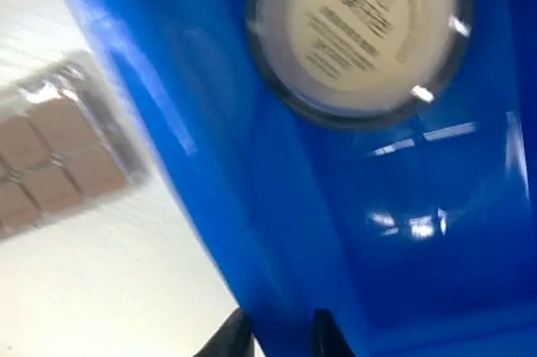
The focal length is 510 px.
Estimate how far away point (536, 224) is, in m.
0.200
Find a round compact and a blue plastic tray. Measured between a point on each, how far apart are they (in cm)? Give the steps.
Round compact: pixel (360, 29), depth ≈ 13.8 cm
Blue plastic tray: pixel (505, 279), depth ≈ 21.8 cm
Difference in the image plane ≈ 10.1 cm
Depth difference = 21.8 - 13.8 = 8.0 cm
Distance = √(difference in the image plane² + depth difference²) = √(10.1² + 8.0²) = 12.9 cm
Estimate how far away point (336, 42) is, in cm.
14.0
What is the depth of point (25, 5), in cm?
16.8
